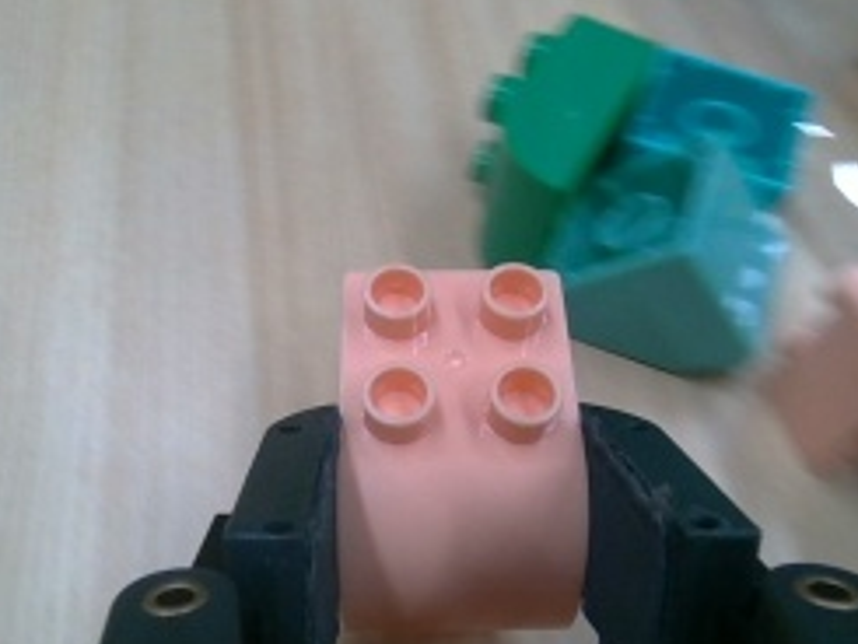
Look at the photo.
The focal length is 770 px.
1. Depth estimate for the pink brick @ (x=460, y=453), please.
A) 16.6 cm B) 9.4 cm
B
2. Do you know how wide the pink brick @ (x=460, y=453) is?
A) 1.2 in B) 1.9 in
A
